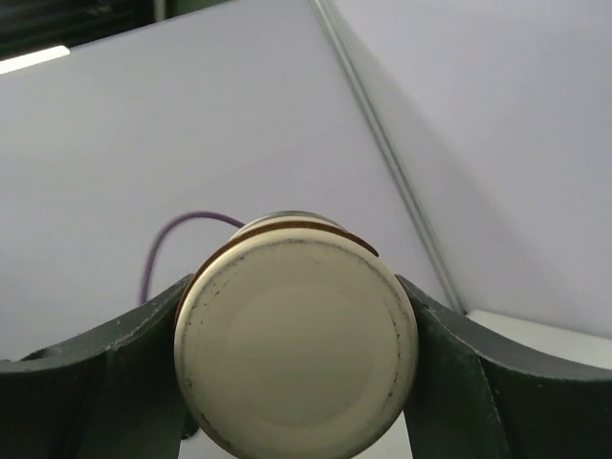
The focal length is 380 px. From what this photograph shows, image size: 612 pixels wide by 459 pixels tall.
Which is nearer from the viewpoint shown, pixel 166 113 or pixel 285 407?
pixel 285 407

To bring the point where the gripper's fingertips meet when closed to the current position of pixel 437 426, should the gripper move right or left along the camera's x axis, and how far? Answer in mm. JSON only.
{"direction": "right", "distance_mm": 36}

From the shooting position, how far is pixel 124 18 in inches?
76.27

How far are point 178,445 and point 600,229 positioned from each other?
0.688 metres

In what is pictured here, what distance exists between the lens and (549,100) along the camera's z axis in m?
0.561

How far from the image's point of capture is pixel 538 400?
0.050 m

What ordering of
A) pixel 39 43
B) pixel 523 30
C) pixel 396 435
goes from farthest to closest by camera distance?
1. pixel 39 43
2. pixel 396 435
3. pixel 523 30

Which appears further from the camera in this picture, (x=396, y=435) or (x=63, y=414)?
(x=396, y=435)

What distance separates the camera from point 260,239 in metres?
0.096

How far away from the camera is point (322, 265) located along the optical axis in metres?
0.096

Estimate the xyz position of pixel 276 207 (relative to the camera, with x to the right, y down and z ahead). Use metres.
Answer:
(-0.067, -0.059, 0.868)

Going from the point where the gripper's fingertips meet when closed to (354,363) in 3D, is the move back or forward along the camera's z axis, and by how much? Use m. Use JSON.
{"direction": "back", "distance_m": 0.052}

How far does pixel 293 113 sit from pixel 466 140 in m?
0.393

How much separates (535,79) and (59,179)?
2.816ft

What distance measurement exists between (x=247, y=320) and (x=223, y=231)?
0.751 meters

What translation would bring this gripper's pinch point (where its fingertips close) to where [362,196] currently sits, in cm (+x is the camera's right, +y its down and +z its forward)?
(14.6, -11.0, 79.0)

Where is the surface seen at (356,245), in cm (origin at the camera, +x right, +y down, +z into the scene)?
(1.3, 0.3, 9.8)

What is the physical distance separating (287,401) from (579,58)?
618mm

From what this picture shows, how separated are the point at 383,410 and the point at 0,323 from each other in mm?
842

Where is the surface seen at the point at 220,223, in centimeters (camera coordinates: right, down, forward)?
(-18.8, -2.1, 82.6)

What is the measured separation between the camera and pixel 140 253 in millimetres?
771

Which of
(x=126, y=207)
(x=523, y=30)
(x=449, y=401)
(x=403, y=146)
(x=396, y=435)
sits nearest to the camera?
(x=449, y=401)

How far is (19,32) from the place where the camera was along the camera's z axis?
5.908 feet

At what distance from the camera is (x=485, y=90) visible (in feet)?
2.130

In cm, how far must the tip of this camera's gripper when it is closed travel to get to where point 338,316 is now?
5.4

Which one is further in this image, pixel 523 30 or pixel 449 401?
pixel 523 30

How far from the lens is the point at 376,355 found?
3.84 inches
